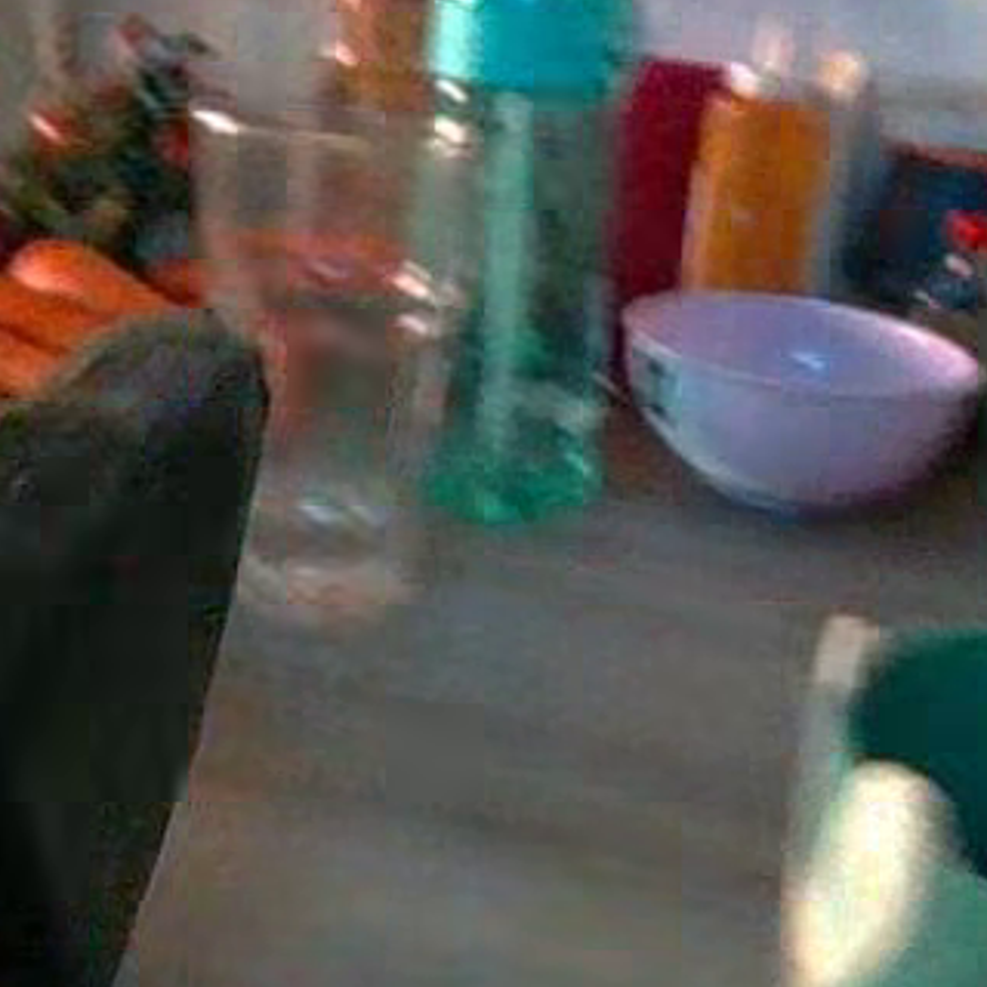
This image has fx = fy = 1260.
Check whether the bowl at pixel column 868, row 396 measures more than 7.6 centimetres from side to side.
yes
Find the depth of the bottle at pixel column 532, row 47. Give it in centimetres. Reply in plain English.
The estimated depth of the bottle at pixel column 532, row 47 from the camera is 42.2 centimetres.
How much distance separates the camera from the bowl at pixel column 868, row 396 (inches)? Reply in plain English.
The bowl at pixel column 868, row 396 sits 17.9 inches from the camera.
